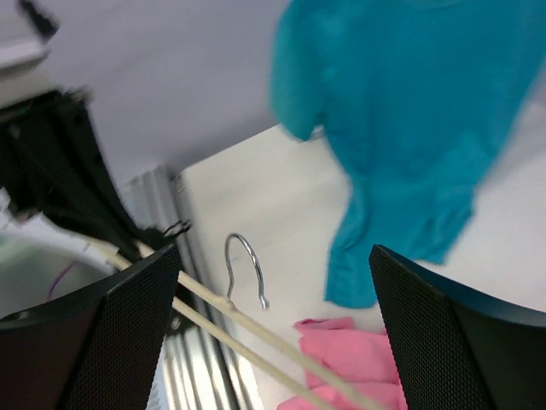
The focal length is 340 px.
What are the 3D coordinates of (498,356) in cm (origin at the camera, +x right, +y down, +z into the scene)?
(4.2, 2.8, 6.3)

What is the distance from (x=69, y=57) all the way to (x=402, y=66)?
539 millimetres

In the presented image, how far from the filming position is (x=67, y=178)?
24.6cm

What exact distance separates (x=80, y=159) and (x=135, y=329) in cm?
19.7

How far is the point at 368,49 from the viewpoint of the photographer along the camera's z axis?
1.513 feet

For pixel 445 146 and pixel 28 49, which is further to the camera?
pixel 445 146

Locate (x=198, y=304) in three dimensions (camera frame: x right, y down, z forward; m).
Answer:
(-0.134, 0.164, 0.570)

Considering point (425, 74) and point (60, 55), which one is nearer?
point (425, 74)

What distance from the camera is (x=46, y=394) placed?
66mm

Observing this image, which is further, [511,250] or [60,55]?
[60,55]

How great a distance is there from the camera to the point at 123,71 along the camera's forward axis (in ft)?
1.991

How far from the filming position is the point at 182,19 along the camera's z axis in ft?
1.929

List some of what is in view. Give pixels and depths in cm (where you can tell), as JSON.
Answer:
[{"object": "hanger", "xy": [256, 330]}, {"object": "hook", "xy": [255, 262], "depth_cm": 59.0}]

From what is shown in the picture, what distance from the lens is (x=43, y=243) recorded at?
1.592 ft

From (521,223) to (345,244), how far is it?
28.0cm

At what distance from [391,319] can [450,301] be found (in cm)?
4.4

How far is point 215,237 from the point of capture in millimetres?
656

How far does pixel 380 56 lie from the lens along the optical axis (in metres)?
0.470
